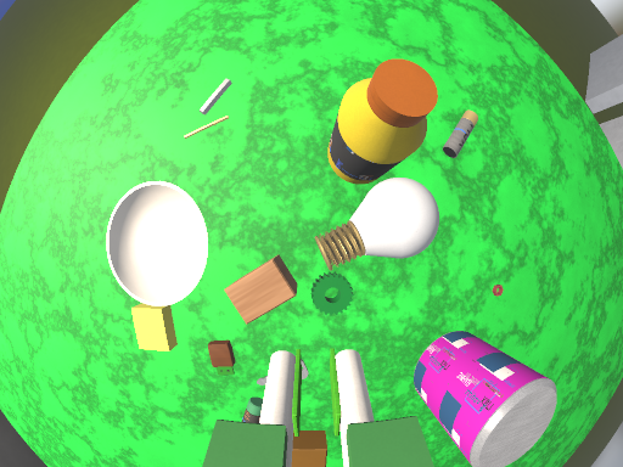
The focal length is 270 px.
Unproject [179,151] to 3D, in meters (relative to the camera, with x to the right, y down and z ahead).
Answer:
(-0.110, -0.069, 0.201)

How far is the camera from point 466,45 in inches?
8.29

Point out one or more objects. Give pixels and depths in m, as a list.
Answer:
- bulb [385, 224]: 0.157 m
- gear [334, 302]: 0.192 m
- block [262, 290]: 0.162 m
- plug [222, 356]: 0.193 m
- bottle [381, 121]: 0.113 m
- can [484, 398]: 0.116 m

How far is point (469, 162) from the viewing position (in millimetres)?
209

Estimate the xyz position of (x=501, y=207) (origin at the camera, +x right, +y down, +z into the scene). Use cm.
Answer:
(17.9, -2.5, 21.1)

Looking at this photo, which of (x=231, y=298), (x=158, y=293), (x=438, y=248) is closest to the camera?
(x=231, y=298)

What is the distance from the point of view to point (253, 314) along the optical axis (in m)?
0.162

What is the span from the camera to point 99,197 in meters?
0.198

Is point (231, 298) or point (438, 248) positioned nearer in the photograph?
point (231, 298)

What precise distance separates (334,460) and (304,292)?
185mm

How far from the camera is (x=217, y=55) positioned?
202mm

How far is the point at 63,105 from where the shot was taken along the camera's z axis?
19.6cm

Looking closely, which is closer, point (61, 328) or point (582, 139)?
point (61, 328)

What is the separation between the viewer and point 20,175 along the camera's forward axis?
193mm

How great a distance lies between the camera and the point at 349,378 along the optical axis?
8.9 cm

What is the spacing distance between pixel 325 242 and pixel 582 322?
0.371 meters

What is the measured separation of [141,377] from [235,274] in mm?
150

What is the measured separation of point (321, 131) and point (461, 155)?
0.414ft
